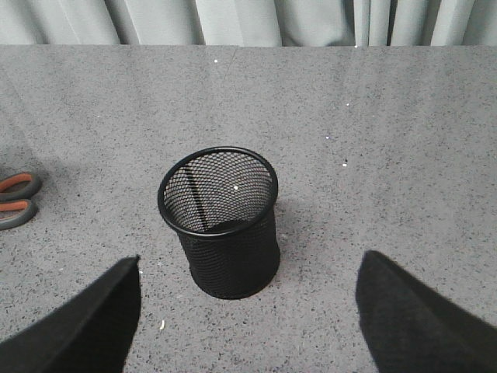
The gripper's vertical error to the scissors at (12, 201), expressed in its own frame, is 10 cm down.
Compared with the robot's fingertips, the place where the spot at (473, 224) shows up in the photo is higher.
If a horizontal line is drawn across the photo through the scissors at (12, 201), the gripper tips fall below it.
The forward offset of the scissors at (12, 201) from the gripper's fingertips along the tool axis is 28 cm.
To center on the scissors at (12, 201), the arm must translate left.
